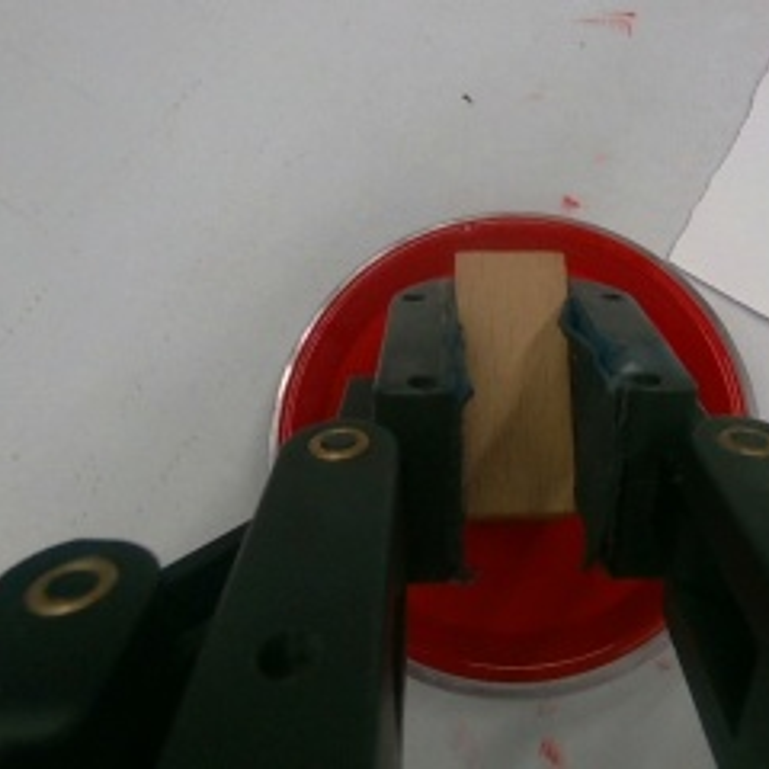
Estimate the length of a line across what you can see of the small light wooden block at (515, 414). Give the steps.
True size ≈ 3.9 cm
Edge pixels: (509, 254), (520, 516)
Apparent size = √((520 - 509)² + (516 - 254)²) = 262 px
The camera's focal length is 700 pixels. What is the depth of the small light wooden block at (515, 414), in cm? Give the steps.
Depth = focal length × true size / apparent size = 700 × 3.9 / 262 = 10.4 cm
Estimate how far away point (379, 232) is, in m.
0.139
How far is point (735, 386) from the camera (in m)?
0.112
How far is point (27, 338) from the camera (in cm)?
14.0
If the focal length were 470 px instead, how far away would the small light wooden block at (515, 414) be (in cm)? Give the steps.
Depth = focal length × true size / apparent size = 470 × 3.9 / 262 = 7.0 cm
